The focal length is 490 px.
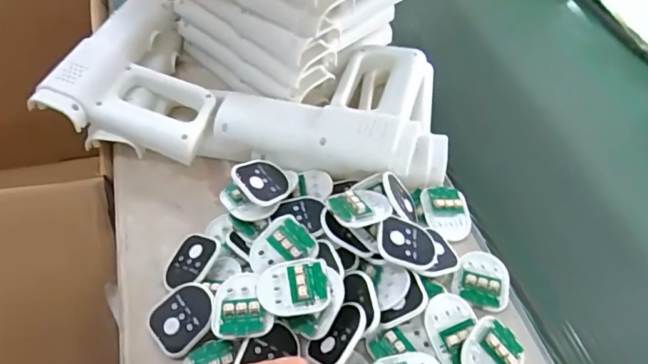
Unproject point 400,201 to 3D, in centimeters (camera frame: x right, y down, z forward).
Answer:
(7.3, 1.8, 47.0)

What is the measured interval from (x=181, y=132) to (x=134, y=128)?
0.055 metres

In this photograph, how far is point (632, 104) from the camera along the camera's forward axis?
0.736 m

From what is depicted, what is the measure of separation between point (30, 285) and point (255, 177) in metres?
0.268

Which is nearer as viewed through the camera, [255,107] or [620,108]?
[255,107]

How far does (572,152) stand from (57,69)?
2.326 feet

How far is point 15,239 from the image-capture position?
0.497 meters

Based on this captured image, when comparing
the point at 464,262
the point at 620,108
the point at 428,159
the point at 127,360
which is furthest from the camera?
the point at 620,108

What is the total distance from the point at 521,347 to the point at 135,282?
0.339m

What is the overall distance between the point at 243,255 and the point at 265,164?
94 millimetres

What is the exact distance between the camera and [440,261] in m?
0.445

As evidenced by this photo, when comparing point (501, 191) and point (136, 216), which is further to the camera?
point (501, 191)

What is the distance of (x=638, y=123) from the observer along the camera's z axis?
72.7 centimetres

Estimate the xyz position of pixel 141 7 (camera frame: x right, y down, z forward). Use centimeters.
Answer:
(-21.5, -20.5, 58.0)

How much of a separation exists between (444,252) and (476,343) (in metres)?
0.088

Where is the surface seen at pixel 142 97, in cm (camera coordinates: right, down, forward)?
(-20.5, -9.5, 55.9)

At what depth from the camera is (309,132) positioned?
0.496 m

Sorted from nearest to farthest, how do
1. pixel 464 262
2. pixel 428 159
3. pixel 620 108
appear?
pixel 464 262 → pixel 428 159 → pixel 620 108

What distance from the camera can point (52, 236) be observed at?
0.502 m

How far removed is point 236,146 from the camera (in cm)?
52.6

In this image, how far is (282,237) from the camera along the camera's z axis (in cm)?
42.8

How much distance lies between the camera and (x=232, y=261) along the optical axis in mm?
450
